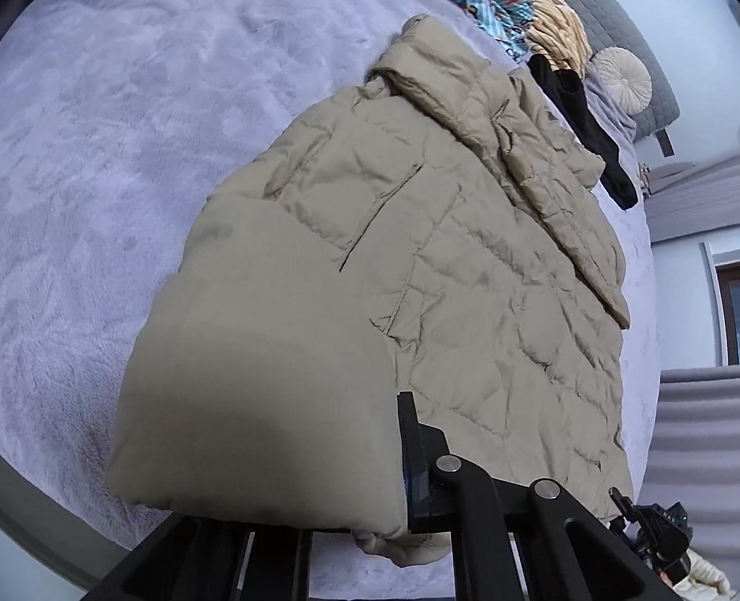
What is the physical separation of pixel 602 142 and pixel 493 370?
3.061 ft

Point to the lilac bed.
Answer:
(96, 185)

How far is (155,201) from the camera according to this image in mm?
131

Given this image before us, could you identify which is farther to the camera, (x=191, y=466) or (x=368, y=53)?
(x=368, y=53)

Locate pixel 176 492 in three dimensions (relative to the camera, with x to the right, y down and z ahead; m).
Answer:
(-0.040, 0.038, 0.047)

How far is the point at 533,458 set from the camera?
0.606ft

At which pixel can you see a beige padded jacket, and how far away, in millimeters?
[430, 288], 182 millimeters

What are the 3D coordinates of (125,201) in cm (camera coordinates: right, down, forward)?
(-12.5, -5.3, 12.1)

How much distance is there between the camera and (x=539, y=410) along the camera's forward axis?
0.687 feet

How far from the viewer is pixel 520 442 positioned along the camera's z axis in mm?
188

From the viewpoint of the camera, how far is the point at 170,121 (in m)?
0.143

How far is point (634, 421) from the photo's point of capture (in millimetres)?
513

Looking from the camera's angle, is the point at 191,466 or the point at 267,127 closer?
the point at 191,466

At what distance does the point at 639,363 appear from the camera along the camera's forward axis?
561 millimetres

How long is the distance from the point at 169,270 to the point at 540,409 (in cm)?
26.2

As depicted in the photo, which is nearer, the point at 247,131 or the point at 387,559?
the point at 387,559

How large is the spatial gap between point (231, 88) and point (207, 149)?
0.063 metres

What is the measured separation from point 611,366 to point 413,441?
0.468 metres

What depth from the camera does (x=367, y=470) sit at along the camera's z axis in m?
0.061
